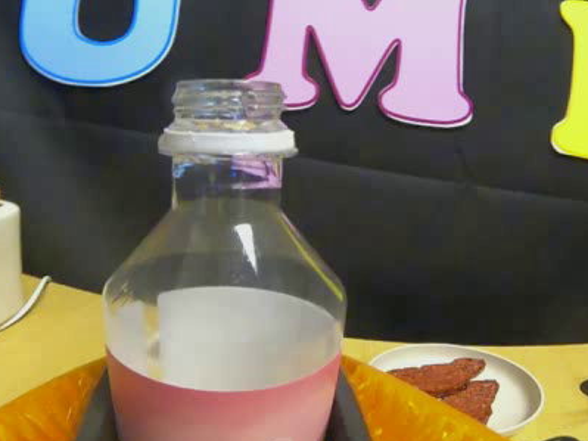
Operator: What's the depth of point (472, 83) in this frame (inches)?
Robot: 25.3 in
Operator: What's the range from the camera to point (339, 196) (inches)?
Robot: 26.9 in
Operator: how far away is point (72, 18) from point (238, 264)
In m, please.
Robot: 0.728 m
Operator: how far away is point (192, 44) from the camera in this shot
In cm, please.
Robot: 64.2 cm
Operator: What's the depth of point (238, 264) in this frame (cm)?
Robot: 10.3 cm
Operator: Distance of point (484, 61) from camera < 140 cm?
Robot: Yes
